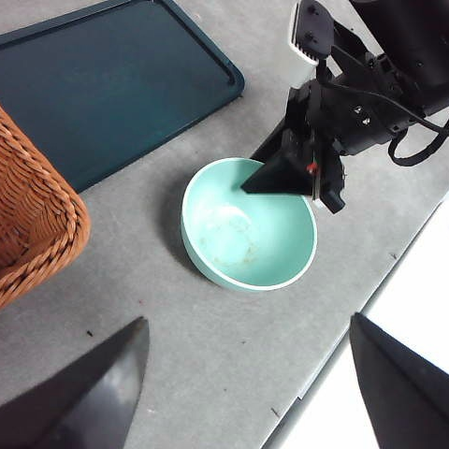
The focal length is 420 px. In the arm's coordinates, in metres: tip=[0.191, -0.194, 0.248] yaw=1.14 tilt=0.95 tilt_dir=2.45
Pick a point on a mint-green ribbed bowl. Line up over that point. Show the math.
Mint-green ribbed bowl: pixel (249, 239)
Going straight down, the gripper lands at: (147, 421)
Offset right in the picture ≈ 0.076 m
Offset up in the picture ≈ 0.159 m
Picture right, in the arm's axes = (cos(yaw), sin(yaw)) = (cos(1.14), sin(1.14)) = (0.418, 0.909)
Picture up, in the arm's axes = (-sin(yaw), cos(yaw)) = (-0.909, 0.418)
Move = offset right * picture right + offset up * picture up = 0.076 * (0.418, 0.909) + 0.159 * (-0.909, 0.418) = (-0.113, 0.136) m
Target = tip + move = (0.191, -0.194) + (-0.113, 0.136) = (0.078, -0.058) m
Length of the move = sqrt((-0.113)^2 + 0.136^2) = 0.177 m
Lined up already (within 0.02 m)? 0.177 >= 0.02, so no
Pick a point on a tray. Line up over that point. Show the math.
Tray: pixel (94, 84)
Going straight down, the gripper lands at: (147, 421)
Offset right in the picture ≈ -0.086 m
Offset up in the picture ≈ 0.290 m
Picture right, in the arm's axes = (cos(yaw), sin(yaw)) = (cos(1.14), sin(1.14)) = (0.418, 0.909)
Picture up, in the arm's axes = (-sin(yaw), cos(yaw)) = (-0.909, 0.418)
Move = offset right * picture right + offset up * picture up = -0.086 * (0.418, 0.909) + 0.290 * (-0.909, 0.418) = (-0.300, 0.043) m
Target = tip + move = (0.191, -0.194) + (-0.300, 0.043) = (-0.109, -0.151) m
Length of the move = sqrt((-0.300)^2 + 0.043^2) = 0.303 m
Lined up already (within 0.02 m)? 0.303 >= 0.02, so no
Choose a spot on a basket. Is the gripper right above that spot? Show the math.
Basket: pixel (0, 188)
Going straight down, the gripper lands at: (147, 421)
Offset right in the picture ≈ -0.128 m
Offset up in the picture ≈ 0.146 m
Picture right, in the arm's axes = (cos(yaw), sin(yaw)) = (cos(1.14), sin(1.14)) = (0.418, 0.909)
Picture up, in the arm's axes = (-sin(yaw), cos(yaw)) = (-0.909, 0.418)
Move = offset right * picture right + offset up * picture up = -0.128 * (0.418, 0.909) + 0.146 * (-0.909, 0.418) = (-0.186, -0.055) m
Target = tip + move = (0.191, -0.194) + (-0.186, -0.055) = (0.005, -0.249) m
Length of the move = sqrt((-0.186)^2 + (-0.055)^2) = 0.194 m
Lined up (within 0.02 m)? 0.194 >= 0.02, so no
